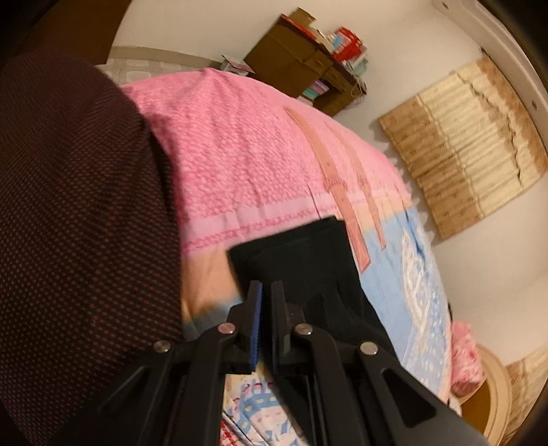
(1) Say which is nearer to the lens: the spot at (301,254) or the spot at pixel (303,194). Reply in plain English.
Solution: The spot at (301,254) is closer to the camera.
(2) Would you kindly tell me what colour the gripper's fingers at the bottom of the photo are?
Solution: The gripper's fingers are black.
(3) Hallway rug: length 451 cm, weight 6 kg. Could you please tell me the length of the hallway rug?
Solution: The hallway rug is 451 cm long.
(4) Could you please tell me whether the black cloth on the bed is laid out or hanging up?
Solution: The black cloth is laid out on the bed.
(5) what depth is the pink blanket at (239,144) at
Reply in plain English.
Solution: 19.7 centimeters from the camera.
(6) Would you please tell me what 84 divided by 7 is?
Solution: It is 12.
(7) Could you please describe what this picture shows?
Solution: A black gripper reaches over a bed with a pink, orange and blue patterned cover, on which a piece of black cloth is lying, with a dark brown textured surface on the left and a wooden piece of furniture in the background.
